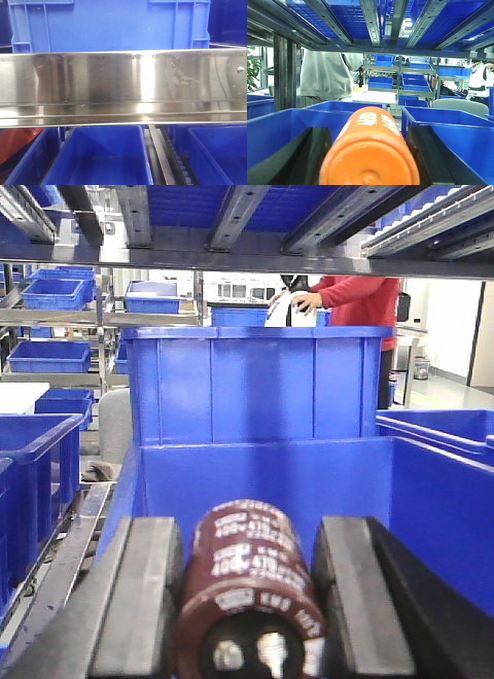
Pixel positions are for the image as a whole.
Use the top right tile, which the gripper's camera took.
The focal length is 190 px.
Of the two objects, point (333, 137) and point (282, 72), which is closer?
point (333, 137)

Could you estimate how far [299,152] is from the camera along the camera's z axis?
0.300 feet

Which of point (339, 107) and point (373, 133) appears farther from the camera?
point (339, 107)

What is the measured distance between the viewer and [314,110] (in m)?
0.671

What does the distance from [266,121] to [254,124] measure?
0.145 feet

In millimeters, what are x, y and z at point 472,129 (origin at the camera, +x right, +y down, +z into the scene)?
(331, 139, 598)

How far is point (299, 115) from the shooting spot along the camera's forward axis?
66.8 centimetres

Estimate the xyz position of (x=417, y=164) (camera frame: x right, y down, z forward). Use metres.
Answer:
(0.024, 0.038, 0.091)

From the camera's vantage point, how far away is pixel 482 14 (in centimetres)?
47.0

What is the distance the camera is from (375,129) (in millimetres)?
103

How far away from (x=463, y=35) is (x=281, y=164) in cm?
72.7

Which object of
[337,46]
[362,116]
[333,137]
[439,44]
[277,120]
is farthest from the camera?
[337,46]

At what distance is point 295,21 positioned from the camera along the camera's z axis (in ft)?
2.127

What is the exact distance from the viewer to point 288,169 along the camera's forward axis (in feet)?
0.257

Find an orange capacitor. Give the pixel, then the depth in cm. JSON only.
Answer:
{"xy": [370, 154], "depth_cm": 8.6}

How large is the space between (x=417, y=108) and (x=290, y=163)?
100.2cm

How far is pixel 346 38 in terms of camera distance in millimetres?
836

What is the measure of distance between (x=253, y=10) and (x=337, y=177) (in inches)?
22.40
